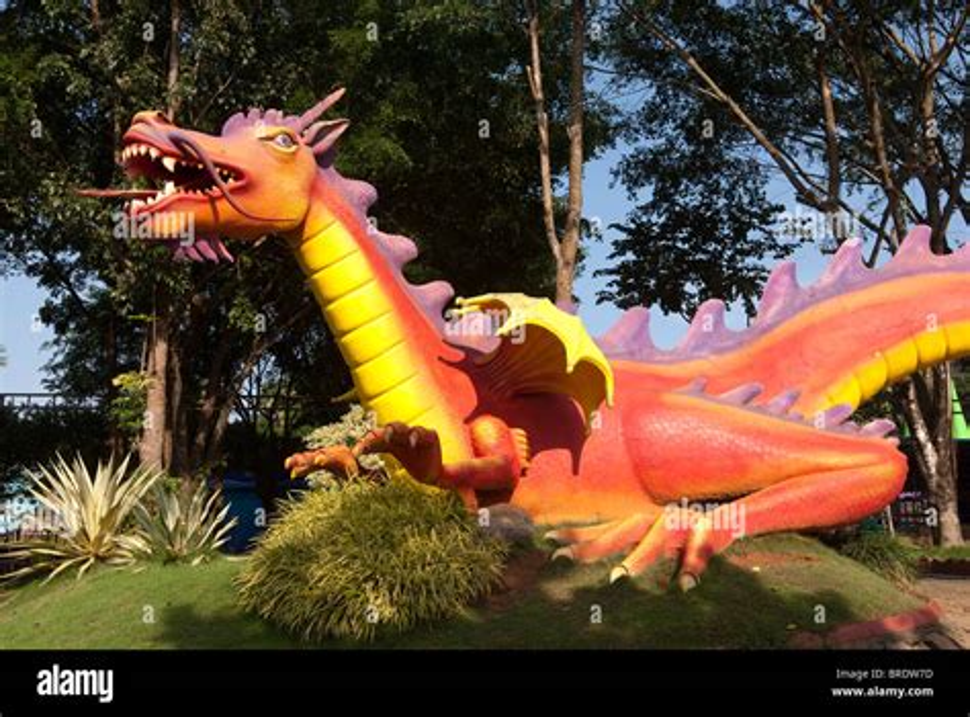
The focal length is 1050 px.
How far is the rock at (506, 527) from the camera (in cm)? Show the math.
Endpoints: (478, 512), (534, 533)
Physical size ~ 41.6 cm
Size in pixels = sqrt((534 - 478)**2 + (533 - 512)**2) = 60 px
Depth = focal length * physical size / size in pixels = 1050 * 41.6 / 60 = 728.0 cm
